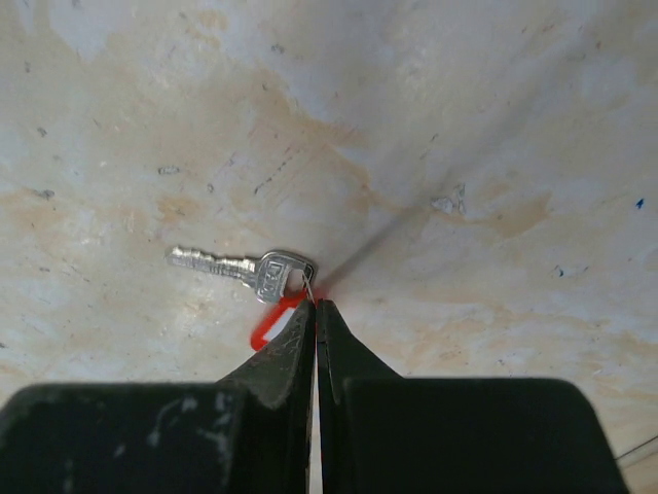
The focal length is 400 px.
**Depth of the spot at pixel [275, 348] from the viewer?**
~94 millimeters.

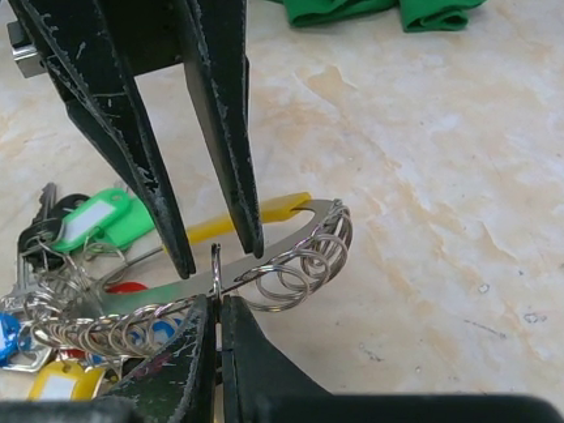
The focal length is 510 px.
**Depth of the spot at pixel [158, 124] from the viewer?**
~314 millimeters.

